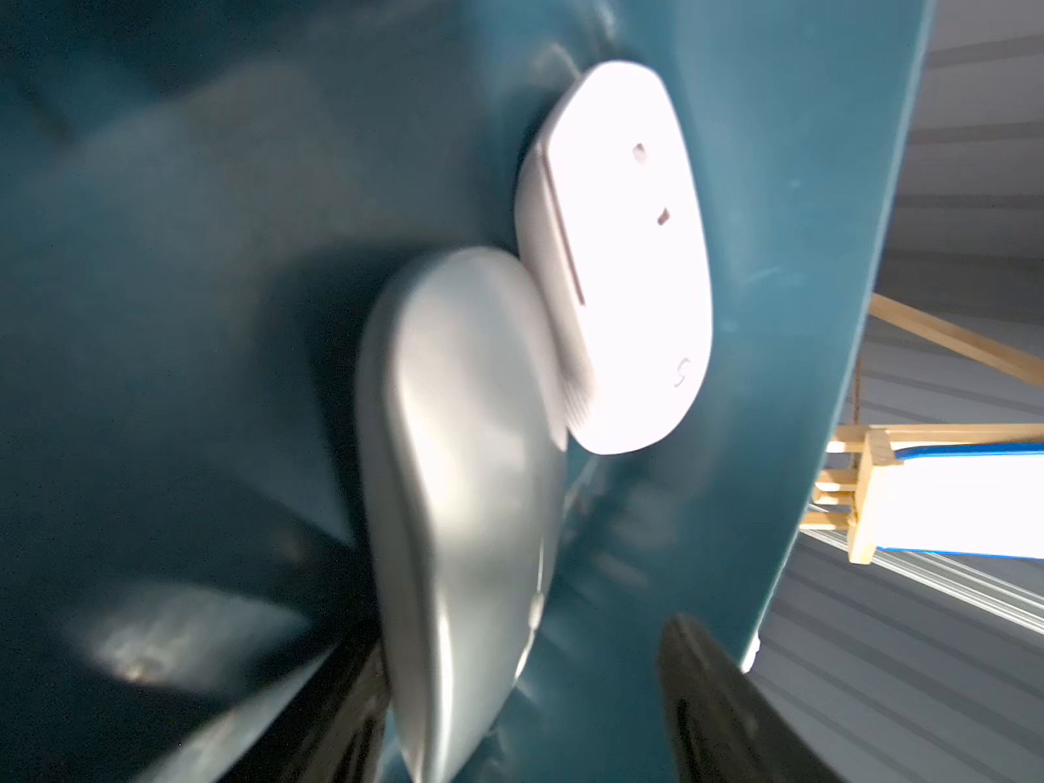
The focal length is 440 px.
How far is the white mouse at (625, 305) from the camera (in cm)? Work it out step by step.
Physical size ≈ 8.4 cm
Opposite edges: (578, 83), (654, 442)
Size in pixels = √((654 − 578)² + (442 − 83)²) = 367 px
Depth = focal length × physical size / size in pixels = 440 × 8.4 / 367 = 10.1 cm
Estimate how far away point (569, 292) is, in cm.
9.4
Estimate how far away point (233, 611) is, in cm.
7.7
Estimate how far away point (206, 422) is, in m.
0.067
